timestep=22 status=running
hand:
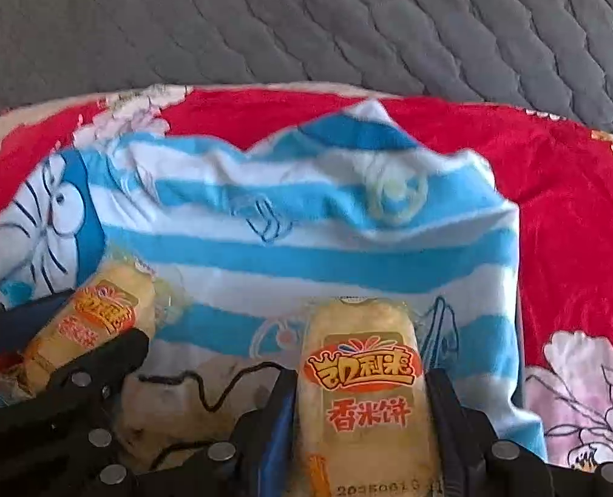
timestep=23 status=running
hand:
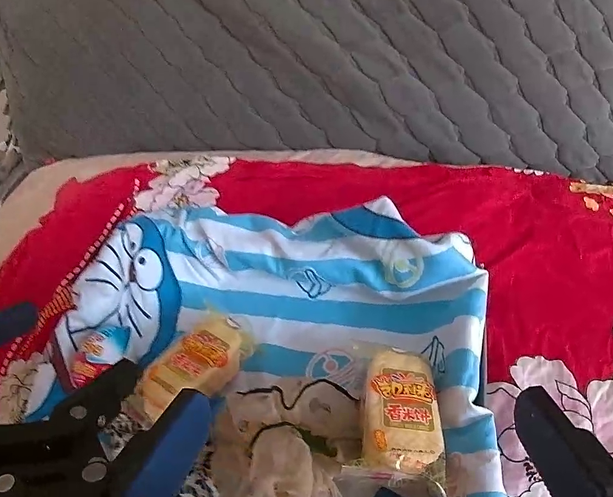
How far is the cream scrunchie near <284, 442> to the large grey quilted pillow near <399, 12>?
415 millimetres

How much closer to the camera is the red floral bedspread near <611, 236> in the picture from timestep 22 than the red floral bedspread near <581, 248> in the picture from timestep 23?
83 millimetres

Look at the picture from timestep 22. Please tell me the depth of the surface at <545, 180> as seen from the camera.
206 millimetres

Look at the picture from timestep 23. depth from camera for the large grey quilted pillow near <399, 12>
345 millimetres

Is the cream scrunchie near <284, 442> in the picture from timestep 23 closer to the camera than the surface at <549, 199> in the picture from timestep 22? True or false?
true

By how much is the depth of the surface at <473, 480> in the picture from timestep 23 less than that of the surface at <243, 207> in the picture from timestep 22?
62 millimetres

